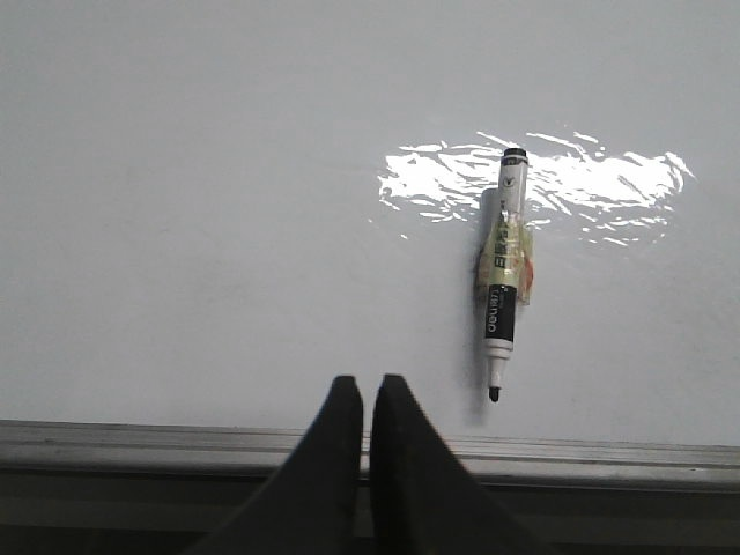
A straight line from the black-and-white marker at (500,279) to pixel (162,490) would be 19.4 centimeters long.
Looking through the camera, the black-and-white marker at (500,279) is about 29.1 centimeters away.
The photo places pixel (618,38) at a depth of 37.7 centimeters.
Pixel (553,433) has a depth from the camera of 29.2 centimeters.
Comparing pixel (364,68) with pixel (180,259), the nearer to the camera is pixel (180,259).
Of pixel (476,117) and pixel (164,320), the more distant from the viewpoint is pixel (476,117).
From pixel (476,117) to pixel (164,320) it is 21.5 centimeters.
